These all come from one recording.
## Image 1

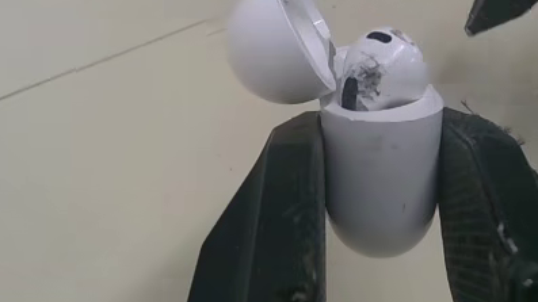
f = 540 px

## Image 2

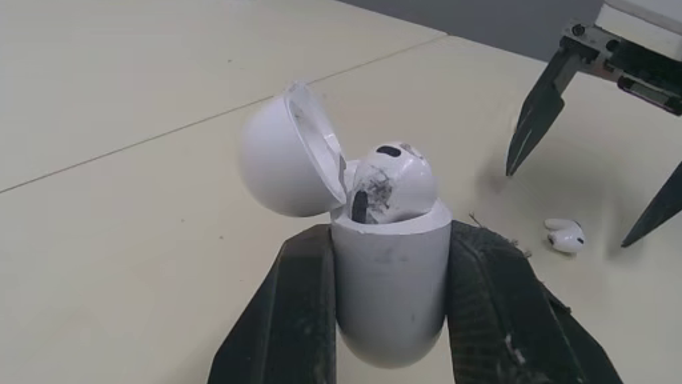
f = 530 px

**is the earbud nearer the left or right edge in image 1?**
right

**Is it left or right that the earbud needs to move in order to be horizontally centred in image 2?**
left

